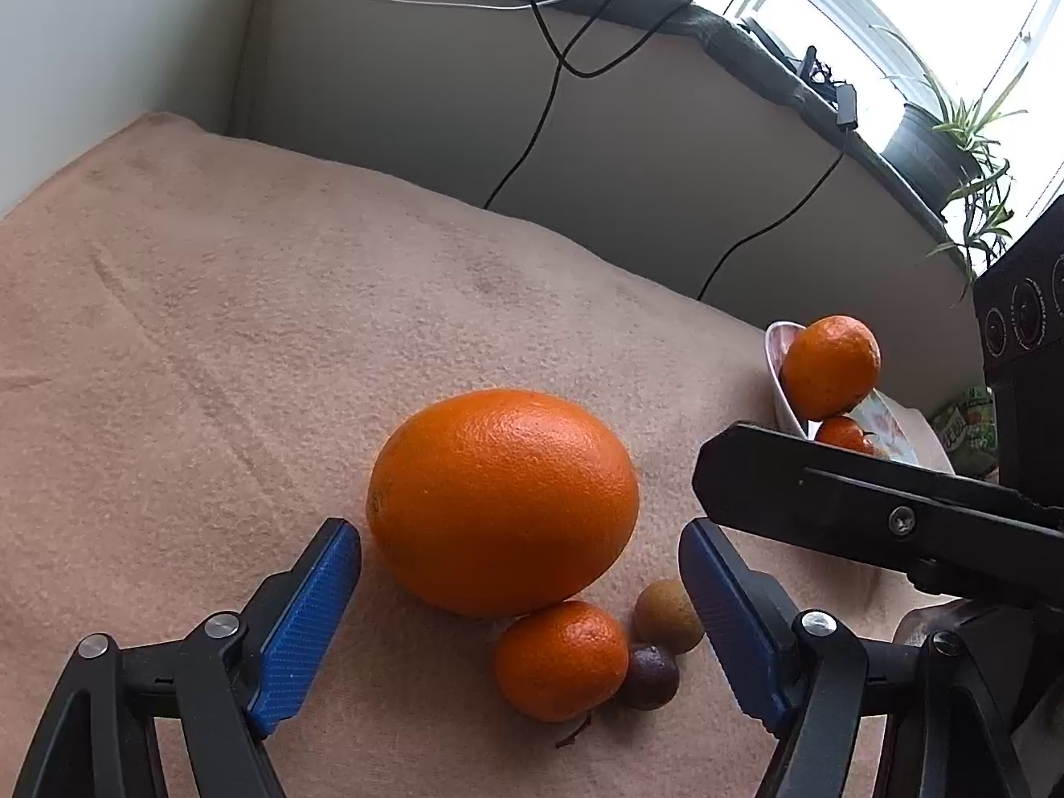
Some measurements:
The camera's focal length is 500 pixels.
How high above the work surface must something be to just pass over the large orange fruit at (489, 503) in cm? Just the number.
5.4

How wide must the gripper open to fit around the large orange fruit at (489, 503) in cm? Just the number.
6.9

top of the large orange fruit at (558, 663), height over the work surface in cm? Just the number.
3.0

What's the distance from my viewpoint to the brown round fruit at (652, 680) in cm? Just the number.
12.6

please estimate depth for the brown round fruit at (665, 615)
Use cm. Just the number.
14.6

